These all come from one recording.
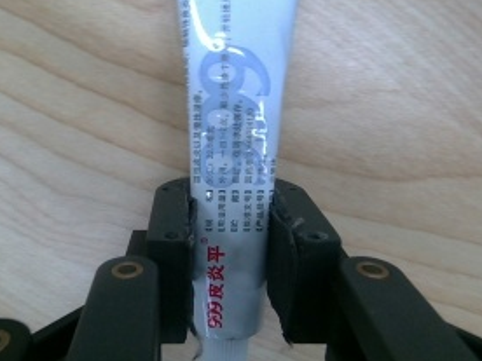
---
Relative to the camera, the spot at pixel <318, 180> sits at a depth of 10.8cm.
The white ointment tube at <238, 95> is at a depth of 7.4cm.
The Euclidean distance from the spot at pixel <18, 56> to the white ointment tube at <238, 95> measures 6.0cm.
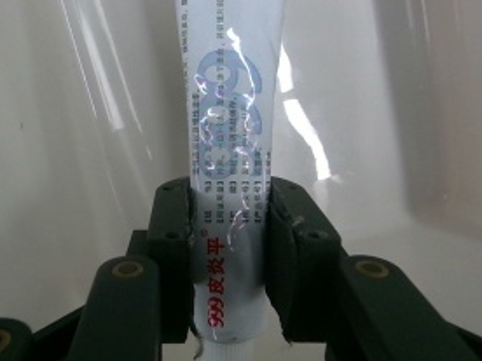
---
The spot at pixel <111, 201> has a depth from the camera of 17.1cm.
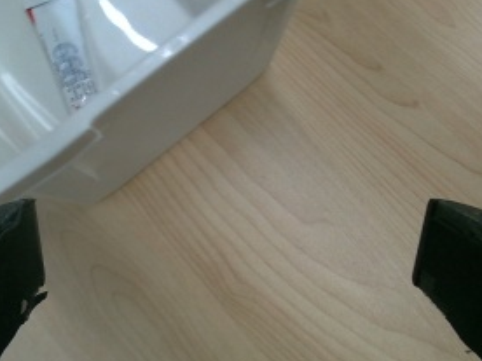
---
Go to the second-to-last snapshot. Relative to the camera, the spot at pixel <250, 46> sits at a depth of 8.4cm.
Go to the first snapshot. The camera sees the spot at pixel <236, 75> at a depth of 7.3cm.
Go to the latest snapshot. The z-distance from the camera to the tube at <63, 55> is 24.0cm.
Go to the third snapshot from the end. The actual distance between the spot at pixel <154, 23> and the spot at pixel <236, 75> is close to 3.3cm.
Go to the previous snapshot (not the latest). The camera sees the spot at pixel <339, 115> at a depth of 17.5cm.
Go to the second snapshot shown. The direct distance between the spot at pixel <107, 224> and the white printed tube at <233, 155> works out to 10.8cm.
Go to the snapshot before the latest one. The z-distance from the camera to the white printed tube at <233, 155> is 8.9cm.
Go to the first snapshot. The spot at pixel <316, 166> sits 10.7cm from the camera.
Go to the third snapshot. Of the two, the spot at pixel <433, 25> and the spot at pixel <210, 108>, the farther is the spot at pixel <433, 25>.
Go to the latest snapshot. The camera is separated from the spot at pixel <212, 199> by 23.5cm.
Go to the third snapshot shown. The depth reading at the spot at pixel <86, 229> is 22.4cm.
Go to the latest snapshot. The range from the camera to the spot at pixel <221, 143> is 24.1cm.
